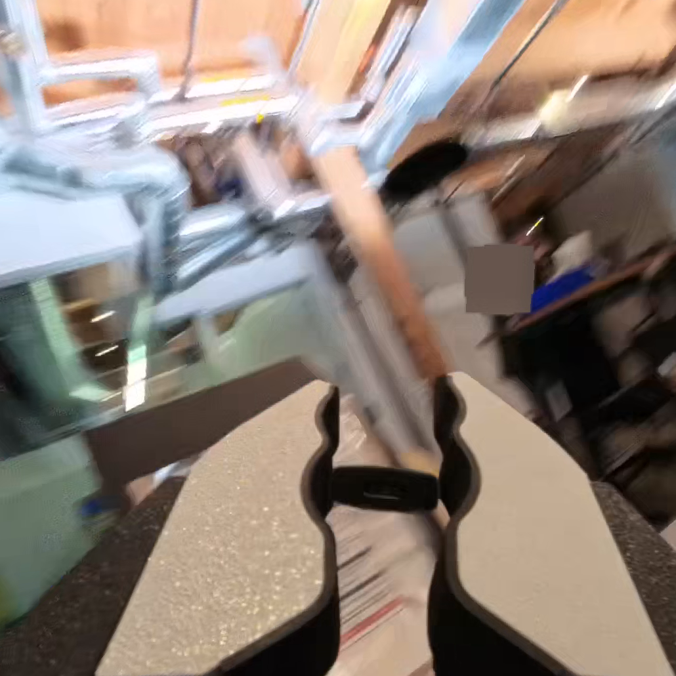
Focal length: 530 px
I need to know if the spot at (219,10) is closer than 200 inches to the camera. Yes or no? Yes
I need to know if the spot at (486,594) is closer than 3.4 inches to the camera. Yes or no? Yes
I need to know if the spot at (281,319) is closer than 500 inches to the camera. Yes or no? Yes
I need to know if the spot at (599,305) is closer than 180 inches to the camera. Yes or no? Yes
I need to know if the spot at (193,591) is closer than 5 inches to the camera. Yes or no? Yes
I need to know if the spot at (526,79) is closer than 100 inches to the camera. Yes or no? No
